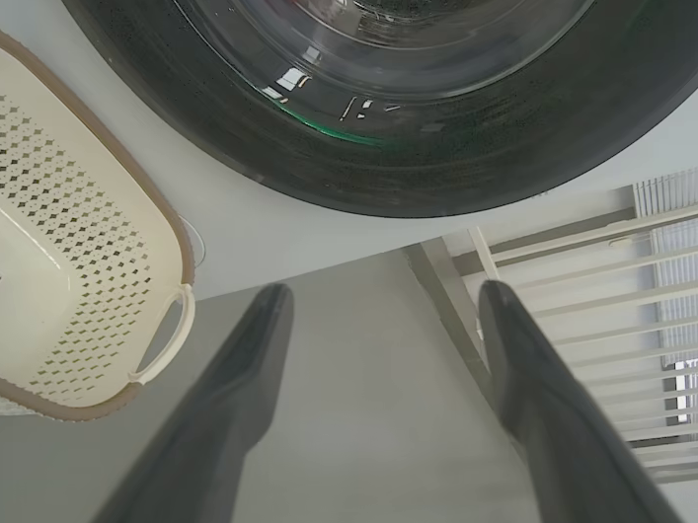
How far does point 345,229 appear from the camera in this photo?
0.506 m

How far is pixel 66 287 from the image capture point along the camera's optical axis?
1.699 ft

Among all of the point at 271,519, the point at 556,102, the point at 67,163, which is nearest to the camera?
the point at 556,102

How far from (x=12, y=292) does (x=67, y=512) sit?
8.37 inches

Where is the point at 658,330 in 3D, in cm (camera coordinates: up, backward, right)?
(-25.7, -168.6, 113.8)

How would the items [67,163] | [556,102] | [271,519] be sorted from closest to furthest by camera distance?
[556,102], [67,163], [271,519]

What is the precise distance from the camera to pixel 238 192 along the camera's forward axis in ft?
1.603

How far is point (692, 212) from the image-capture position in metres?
1.347

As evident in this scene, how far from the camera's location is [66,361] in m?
0.465

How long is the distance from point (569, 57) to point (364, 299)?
34.94 inches

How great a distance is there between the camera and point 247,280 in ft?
1.929

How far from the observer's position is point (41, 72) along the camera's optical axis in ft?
1.317

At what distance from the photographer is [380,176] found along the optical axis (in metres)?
0.398

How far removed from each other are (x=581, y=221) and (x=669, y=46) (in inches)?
52.86

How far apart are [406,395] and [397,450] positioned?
0.510ft

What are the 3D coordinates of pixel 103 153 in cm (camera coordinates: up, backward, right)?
(10.2, -45.6, -23.0)

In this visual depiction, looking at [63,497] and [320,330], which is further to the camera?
[320,330]

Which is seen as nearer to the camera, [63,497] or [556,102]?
[556,102]

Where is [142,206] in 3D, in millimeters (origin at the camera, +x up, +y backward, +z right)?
(56, -493, -206)

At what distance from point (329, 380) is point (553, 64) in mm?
753

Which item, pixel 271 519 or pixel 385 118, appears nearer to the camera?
pixel 385 118

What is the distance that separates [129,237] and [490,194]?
36.7cm

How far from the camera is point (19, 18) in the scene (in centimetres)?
38.1
